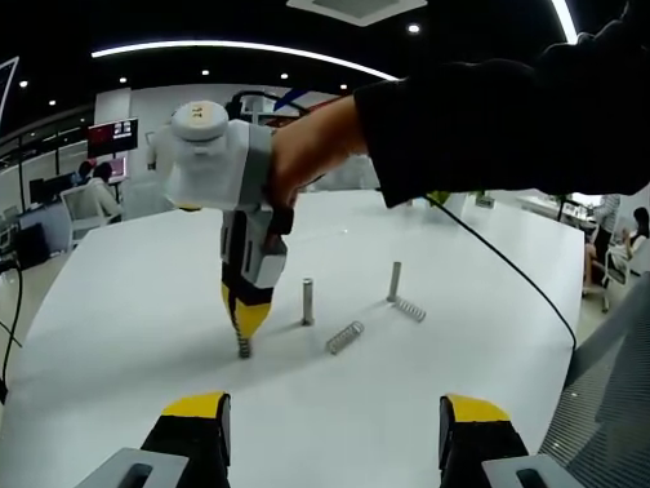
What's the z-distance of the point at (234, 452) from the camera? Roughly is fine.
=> 153 mm
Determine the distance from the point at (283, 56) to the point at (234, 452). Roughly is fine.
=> 5866 mm
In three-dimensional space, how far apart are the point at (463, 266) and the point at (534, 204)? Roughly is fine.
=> 2848 mm
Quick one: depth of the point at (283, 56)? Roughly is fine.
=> 4456 mm
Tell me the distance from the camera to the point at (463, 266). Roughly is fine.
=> 516 mm
